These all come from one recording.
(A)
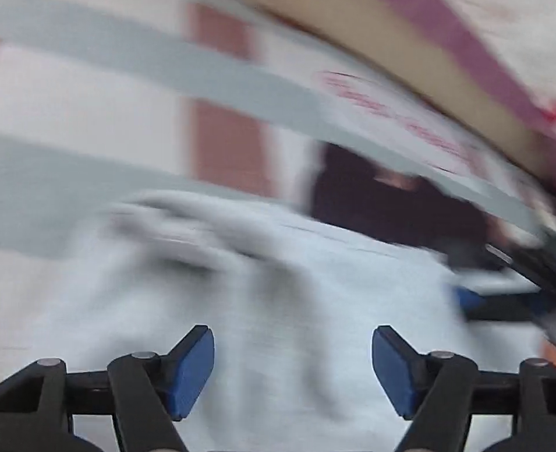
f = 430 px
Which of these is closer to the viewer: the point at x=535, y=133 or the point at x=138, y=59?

The nearer one is the point at x=138, y=59.

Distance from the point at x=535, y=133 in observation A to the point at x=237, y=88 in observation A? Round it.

Approximately 24 inches.

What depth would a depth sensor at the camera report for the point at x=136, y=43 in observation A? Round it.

I'd estimate 12 inches.

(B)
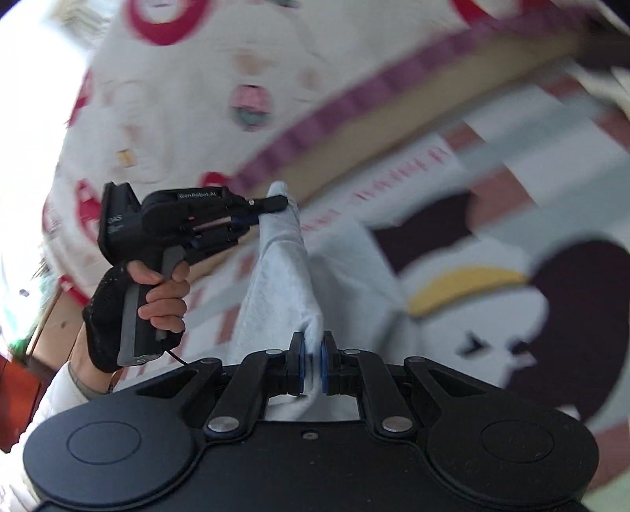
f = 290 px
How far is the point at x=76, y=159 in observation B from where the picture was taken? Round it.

19 inches.

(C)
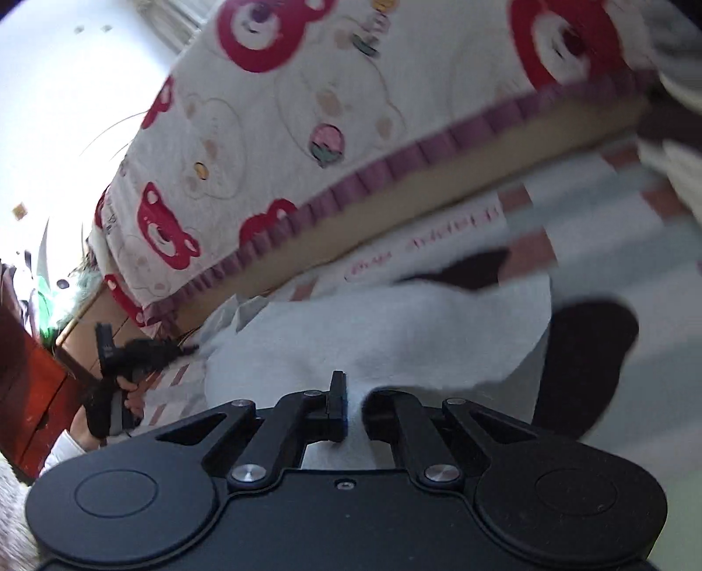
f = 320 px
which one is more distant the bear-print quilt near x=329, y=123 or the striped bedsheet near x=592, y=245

The farther one is the bear-print quilt.

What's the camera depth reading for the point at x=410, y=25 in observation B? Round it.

The point at x=410, y=25 in observation B sits about 11 inches away.

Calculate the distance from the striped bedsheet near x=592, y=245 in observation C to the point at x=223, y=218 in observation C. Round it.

About 26 inches.

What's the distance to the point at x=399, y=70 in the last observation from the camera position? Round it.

Depth: 15 inches.

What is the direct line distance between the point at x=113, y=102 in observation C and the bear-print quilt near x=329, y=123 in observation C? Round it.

The distance is about 73 inches.

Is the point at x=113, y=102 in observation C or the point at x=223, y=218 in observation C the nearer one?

The closer one is the point at x=223, y=218 in observation C.

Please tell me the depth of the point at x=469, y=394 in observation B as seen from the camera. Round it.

Roughly 3 inches from the viewpoint.

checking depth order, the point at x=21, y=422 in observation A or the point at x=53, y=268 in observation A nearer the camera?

I'd say the point at x=21, y=422 in observation A.

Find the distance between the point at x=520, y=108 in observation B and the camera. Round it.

It's roughly 11 inches from the lens.

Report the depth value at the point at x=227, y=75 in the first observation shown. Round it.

13 inches from the camera.

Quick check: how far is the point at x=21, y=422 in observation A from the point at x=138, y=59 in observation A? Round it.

Straight line: 11 inches.

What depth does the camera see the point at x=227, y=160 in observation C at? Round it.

It's about 22 inches away.

